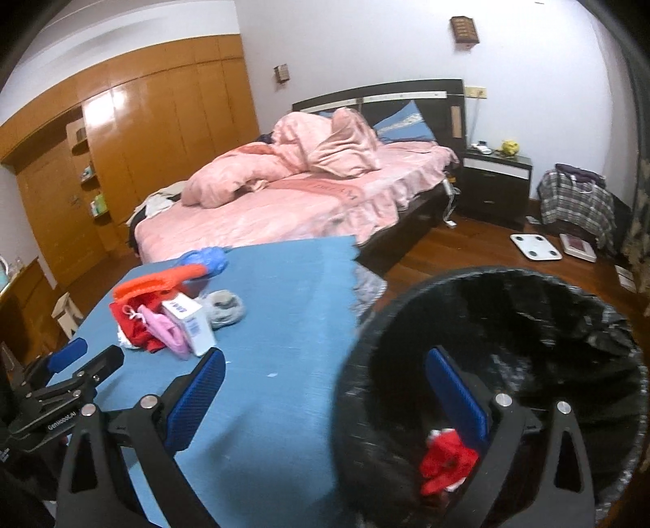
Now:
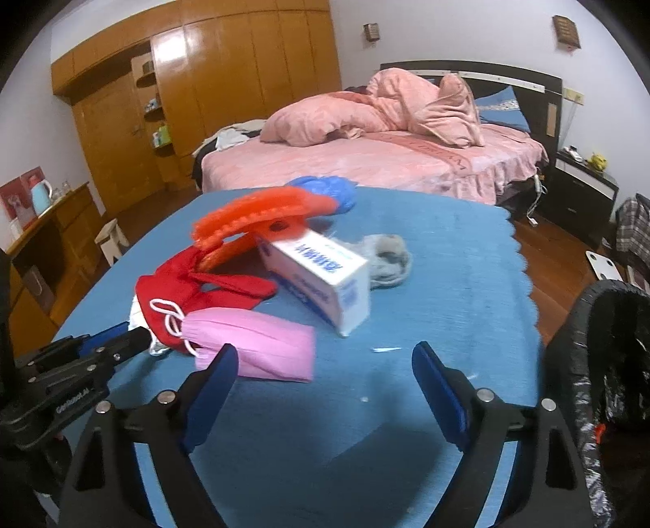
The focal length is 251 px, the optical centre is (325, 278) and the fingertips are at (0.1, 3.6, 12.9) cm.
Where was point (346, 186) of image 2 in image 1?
[217, 254]
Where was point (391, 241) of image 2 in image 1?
[220, 294]
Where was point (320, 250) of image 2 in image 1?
[180, 303]
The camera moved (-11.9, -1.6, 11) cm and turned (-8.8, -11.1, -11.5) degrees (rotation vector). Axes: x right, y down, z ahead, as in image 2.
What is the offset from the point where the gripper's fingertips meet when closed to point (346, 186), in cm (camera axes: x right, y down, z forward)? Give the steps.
Match in image 1: (217, 254)
Lens distortion: too large to triangulate
Depth by eye: about 31.1 cm
Right of the camera: about 2.8 cm
Down from the camera: about -11.9 cm
From the fingertips = (right, down, depth) - fingertips = (2.8, -11.9, 31.1) - (0.1, 3.6, 12.9) = (2.7, -15.5, 18.2) cm
Between the fingers? no
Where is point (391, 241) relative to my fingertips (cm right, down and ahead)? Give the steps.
Match in image 1: (220, 294)
Lens distortion: too large to triangulate
Depth by eye: about 19.3 cm
Right of the camera = (x - centre x) * depth / focal length = (391 - 325) * 19.3 / 251 = 5.1 cm
Down from the camera = (y - centre y) * depth / focal length = (241 - 278) * 19.3 / 251 = -2.8 cm
From the fingertips = (right, down, depth) - fingertips = (5.1, -2.8, 19.3) - (0.1, 3.6, 12.9) = (5.0, -6.4, 6.4) cm
Between the fingers? no
